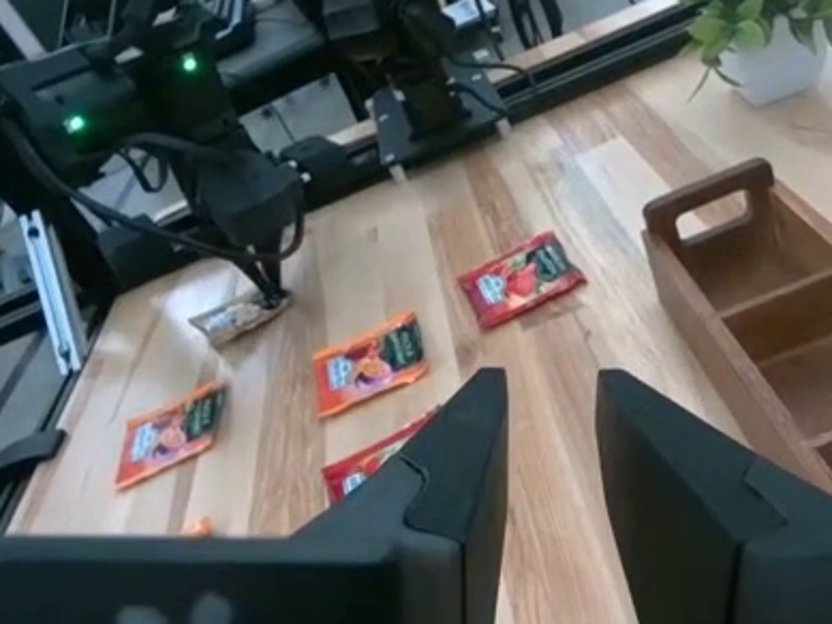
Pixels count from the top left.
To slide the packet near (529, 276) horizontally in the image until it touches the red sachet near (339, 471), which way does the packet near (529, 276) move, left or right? left
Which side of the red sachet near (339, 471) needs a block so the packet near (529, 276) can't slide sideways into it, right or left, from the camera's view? right
